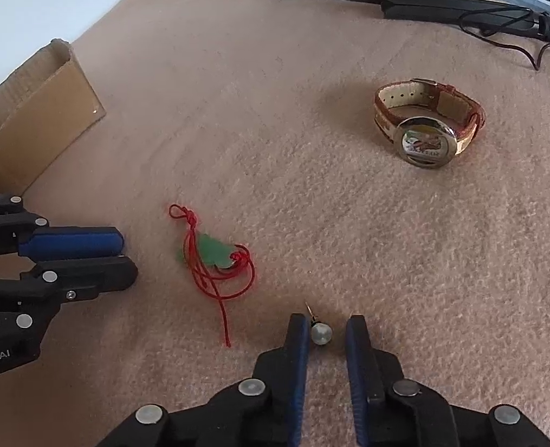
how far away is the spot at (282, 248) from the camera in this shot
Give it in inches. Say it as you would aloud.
Six inches
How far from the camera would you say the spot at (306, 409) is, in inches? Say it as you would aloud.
Four inches
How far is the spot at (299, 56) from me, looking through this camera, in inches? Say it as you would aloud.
Nine inches
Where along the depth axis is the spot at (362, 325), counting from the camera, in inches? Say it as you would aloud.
Four inches
